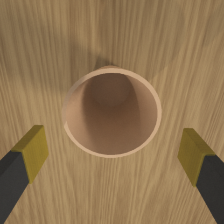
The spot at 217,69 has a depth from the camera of 0.19 m.
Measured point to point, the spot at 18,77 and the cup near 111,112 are 0.11 m apart.
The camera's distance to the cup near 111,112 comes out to 0.19 m.
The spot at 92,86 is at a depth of 0.19 m.
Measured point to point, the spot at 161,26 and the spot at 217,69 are 0.08 m apart.
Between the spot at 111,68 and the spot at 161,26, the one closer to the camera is the spot at 111,68.
